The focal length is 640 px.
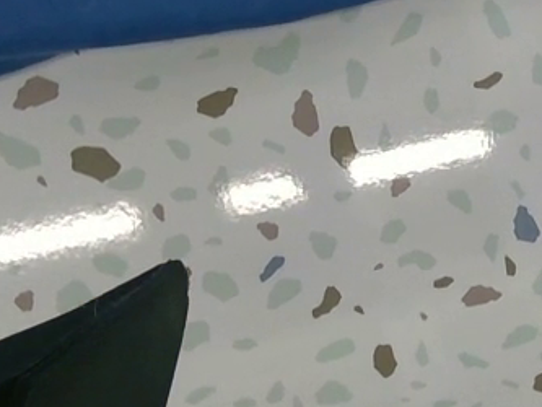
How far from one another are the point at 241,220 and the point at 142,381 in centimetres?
18.8

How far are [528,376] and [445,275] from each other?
8.3cm

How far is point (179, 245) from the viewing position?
1.038ft

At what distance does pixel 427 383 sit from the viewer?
0.342 m

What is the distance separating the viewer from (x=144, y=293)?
128 millimetres

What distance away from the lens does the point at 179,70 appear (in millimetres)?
289

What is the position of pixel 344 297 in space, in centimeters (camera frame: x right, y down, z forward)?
(3.8, 4.8, 32.6)

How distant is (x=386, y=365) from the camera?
33.8cm

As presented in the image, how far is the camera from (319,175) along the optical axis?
305mm

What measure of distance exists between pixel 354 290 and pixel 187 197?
0.309ft

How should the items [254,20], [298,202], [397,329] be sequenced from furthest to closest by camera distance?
[397,329] → [298,202] → [254,20]

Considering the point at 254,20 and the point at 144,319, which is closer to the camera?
the point at 144,319

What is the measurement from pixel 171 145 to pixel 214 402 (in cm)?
13.9

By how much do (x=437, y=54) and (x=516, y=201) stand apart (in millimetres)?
85

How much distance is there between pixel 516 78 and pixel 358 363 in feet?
0.549

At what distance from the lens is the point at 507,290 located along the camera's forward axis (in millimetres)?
324

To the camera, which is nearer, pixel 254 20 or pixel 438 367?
pixel 254 20

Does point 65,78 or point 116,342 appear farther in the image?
point 65,78

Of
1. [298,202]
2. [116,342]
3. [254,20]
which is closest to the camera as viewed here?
[116,342]

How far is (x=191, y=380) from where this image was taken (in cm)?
34.1

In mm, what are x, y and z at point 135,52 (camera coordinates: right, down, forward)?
(-57, -65, 287)

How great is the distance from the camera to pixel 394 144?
299mm

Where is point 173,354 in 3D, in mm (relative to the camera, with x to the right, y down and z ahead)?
(-21, 33, 144)
